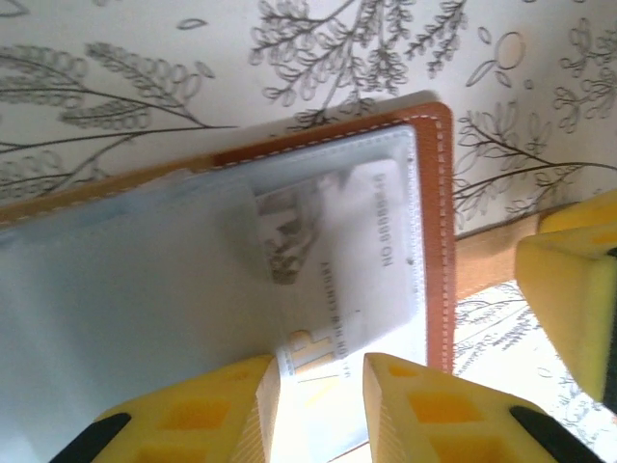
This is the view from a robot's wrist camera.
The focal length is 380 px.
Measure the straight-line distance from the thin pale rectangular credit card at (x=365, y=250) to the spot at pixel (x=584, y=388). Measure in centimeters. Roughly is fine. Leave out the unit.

6

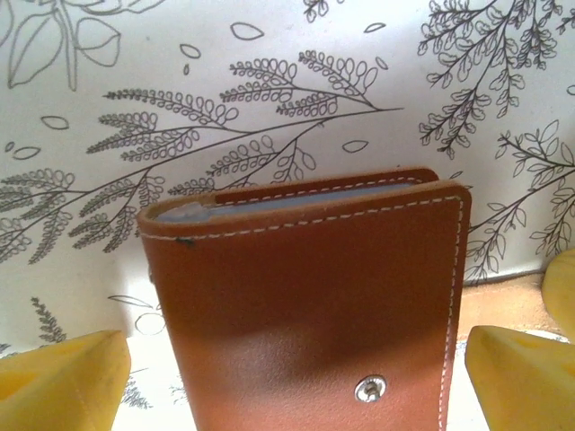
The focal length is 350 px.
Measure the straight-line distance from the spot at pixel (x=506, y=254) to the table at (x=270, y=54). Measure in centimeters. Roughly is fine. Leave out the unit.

9

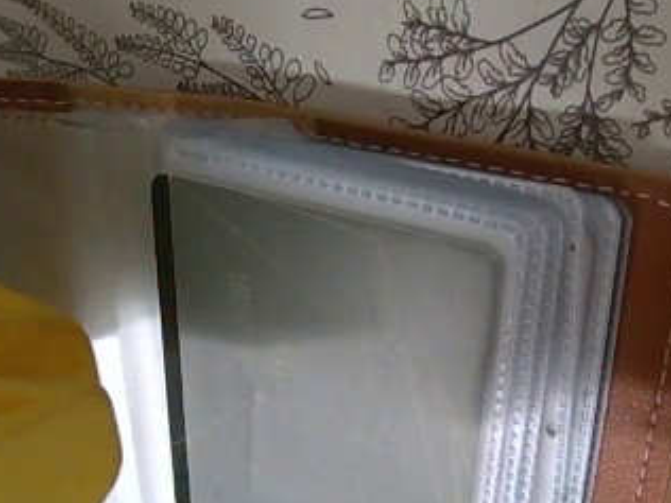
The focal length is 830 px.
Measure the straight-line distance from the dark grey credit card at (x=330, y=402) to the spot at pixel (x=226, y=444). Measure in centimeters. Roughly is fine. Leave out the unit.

2

